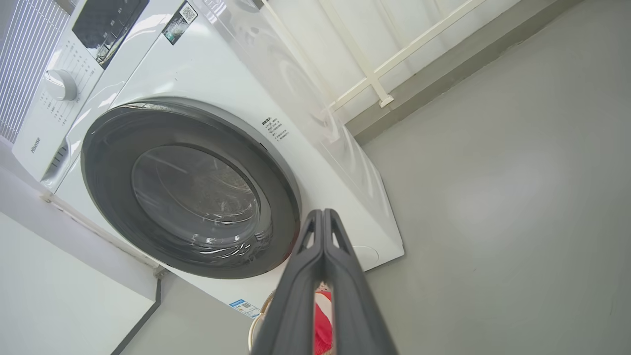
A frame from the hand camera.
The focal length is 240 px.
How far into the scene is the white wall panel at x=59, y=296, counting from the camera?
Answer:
139.0 cm
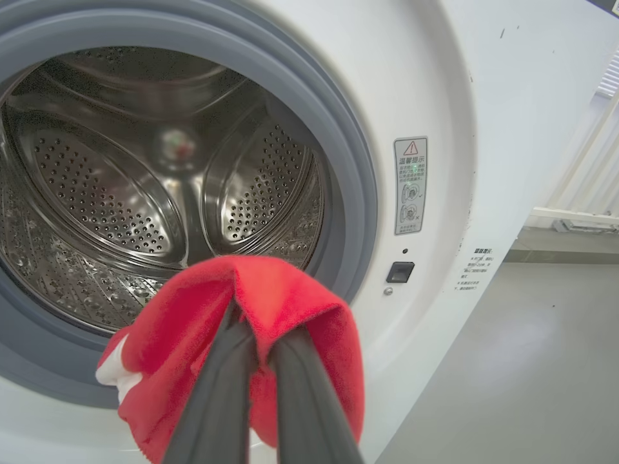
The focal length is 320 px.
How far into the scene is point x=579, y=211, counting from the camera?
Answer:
191.6 cm
